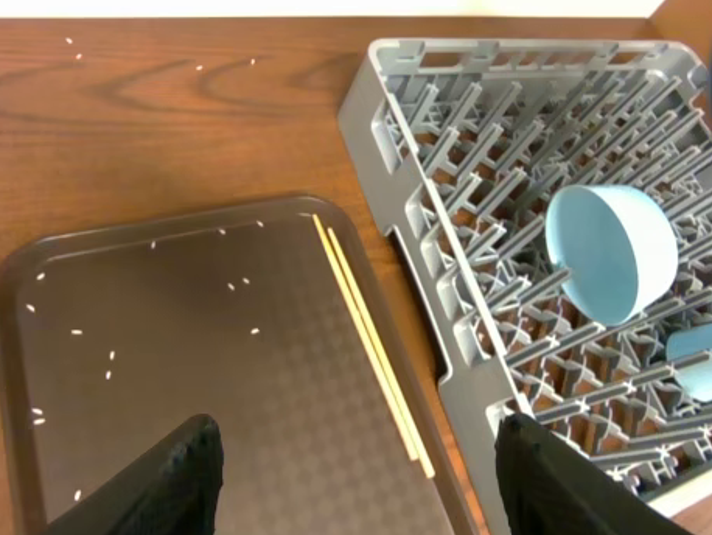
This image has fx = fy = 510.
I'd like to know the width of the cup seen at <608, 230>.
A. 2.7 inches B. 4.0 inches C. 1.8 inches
B
